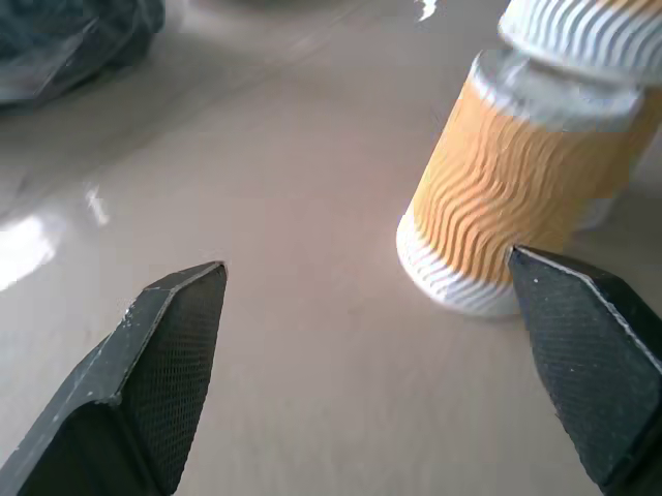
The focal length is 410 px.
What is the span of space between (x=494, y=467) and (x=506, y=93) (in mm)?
117

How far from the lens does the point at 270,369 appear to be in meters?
0.150

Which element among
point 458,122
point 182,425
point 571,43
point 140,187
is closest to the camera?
point 182,425

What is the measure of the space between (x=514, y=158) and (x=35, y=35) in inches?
10.03

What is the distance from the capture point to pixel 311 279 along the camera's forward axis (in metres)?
0.181

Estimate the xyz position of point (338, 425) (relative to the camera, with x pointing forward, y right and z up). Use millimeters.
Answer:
(138, 2, -61)

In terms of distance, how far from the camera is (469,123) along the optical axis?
13.0 centimetres

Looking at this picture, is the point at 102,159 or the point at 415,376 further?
the point at 102,159

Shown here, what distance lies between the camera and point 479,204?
0.136m

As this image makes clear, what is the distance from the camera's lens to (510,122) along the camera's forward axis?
119mm

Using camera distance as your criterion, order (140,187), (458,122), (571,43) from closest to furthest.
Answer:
(571,43)
(458,122)
(140,187)

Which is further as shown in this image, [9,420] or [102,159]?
[102,159]

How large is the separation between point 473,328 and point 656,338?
0.362 feet

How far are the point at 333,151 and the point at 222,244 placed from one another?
0.309 ft

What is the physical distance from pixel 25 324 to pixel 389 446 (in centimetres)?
14.3

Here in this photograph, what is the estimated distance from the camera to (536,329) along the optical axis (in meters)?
0.091

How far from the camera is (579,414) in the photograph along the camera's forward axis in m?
0.073

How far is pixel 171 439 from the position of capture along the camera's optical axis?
0.068m

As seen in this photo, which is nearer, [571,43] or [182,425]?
[182,425]

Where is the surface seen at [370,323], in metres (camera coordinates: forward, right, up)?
(0.167, 0.016, -0.031)

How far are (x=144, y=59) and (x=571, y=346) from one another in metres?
0.337

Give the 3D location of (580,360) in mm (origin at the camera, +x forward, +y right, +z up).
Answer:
(73, 45, -20)

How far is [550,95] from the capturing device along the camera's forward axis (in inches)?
4.70
